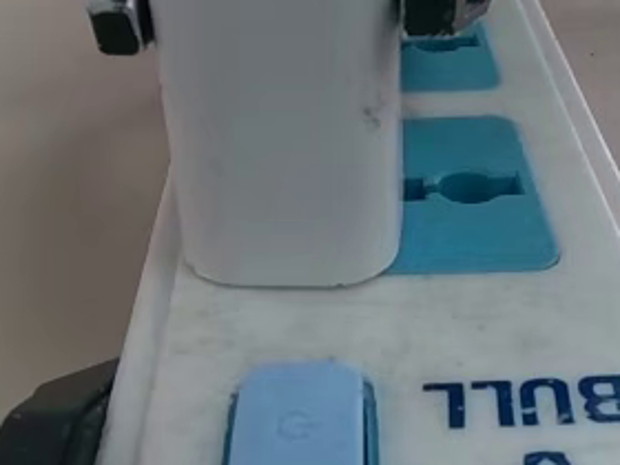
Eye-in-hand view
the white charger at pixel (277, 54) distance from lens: 0.075 metres
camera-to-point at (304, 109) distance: 0.078 metres
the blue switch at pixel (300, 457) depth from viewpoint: 0.066 metres
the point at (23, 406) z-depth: 0.080 metres
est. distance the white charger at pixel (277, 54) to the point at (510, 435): 0.037 metres
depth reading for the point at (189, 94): 0.078 metres
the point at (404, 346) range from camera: 0.080 metres
